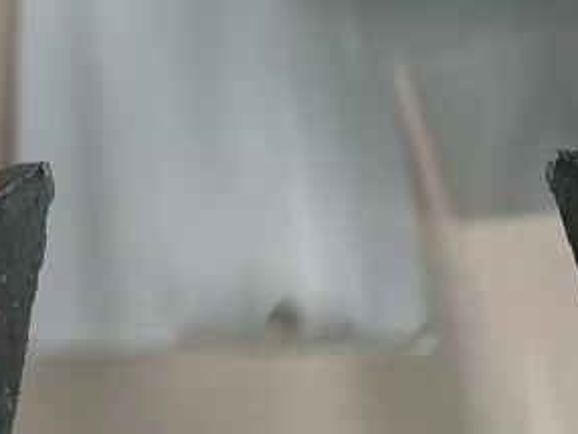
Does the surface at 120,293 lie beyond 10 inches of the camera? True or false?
False.
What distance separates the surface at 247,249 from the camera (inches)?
7.3 inches.
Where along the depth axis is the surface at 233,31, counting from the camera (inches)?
7.6 inches.
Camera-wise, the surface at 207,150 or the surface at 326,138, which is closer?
The surface at 207,150.
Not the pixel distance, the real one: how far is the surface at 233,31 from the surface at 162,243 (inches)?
2.3 inches.
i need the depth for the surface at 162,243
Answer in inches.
6.4 inches.
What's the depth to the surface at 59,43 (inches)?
5.8 inches.
